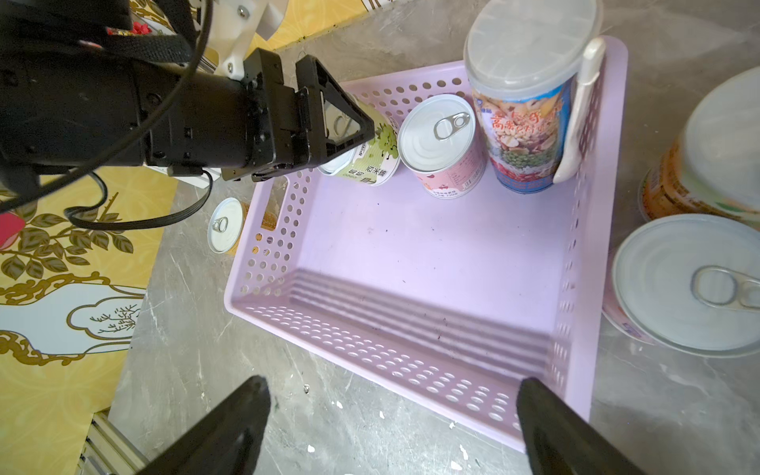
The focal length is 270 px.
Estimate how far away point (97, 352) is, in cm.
52.4
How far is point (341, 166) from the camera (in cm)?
25.8
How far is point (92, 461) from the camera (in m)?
0.482
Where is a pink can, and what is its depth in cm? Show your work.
Location: (439, 147)
Opposite edges: (401, 157), (476, 139)
Span in the image = √((476 − 401)² + (157 − 139)²) = 77 px
Actual span ≈ 7.0 cm
Distance from the camera = focal length × actual span / span in the image = 270 × 7.0 / 77 = 24.5 cm
